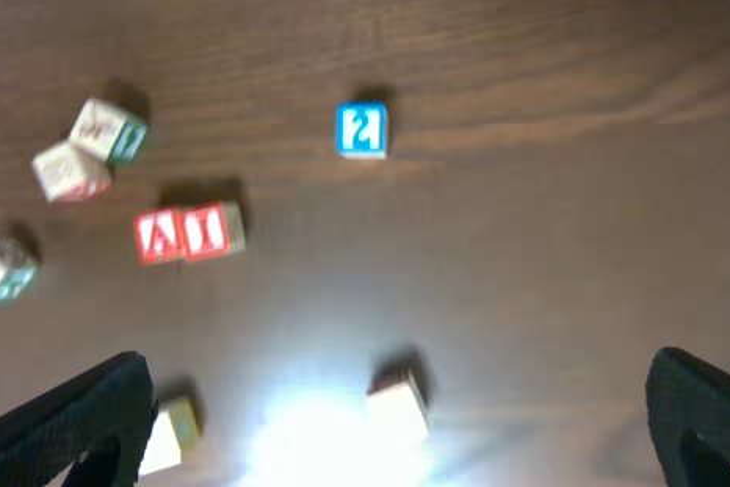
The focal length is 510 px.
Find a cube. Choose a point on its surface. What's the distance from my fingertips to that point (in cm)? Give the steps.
Where the fingertips would meet: at (390, 389), depth: about 9.5 cm
Cube: at (74, 176), depth: about 33.0 cm
Forward = object depth - fingertip depth = 33.0 - 9.5 = 23.5 cm
Right of the fingertips: about -20.7 cm
Down from the fingertips: about -5.2 cm
Straight-line distance = sqrt(forward^2 + right^2 + down^2) = sqrt(23.5^2 + (-20.7)^2 + (-5.2)^2) = 31.7 cm
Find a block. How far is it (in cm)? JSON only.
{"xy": [108, 132], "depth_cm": 32.9}
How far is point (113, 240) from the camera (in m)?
0.359
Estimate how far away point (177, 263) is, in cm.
35.5
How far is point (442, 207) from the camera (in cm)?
34.2
